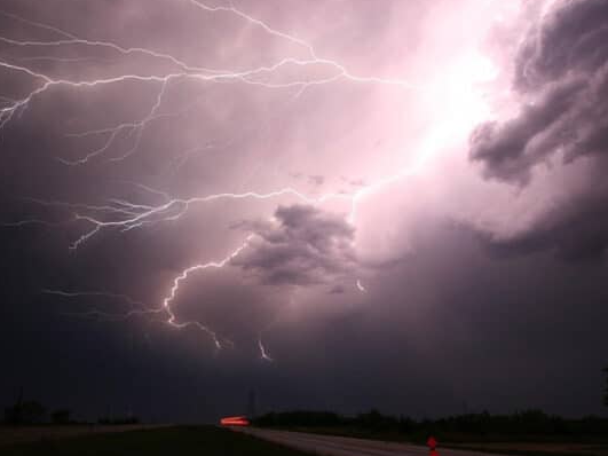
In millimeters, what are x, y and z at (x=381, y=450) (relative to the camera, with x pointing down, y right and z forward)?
(13827, 4761, 32839)

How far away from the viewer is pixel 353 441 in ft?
156

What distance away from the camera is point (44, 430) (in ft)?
209

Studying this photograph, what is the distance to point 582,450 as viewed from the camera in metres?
31.9

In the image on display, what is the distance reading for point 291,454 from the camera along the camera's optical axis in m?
28.3

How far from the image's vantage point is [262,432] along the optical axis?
77401 millimetres

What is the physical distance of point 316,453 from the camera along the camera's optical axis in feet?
95.4

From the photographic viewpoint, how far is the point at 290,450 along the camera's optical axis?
31444mm

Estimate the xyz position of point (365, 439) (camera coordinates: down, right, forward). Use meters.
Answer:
(21.71, 6.25, 54.32)

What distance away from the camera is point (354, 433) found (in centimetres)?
7545

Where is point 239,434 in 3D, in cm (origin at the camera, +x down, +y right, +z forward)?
(2452, -746, 6275)

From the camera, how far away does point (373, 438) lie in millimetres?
57472
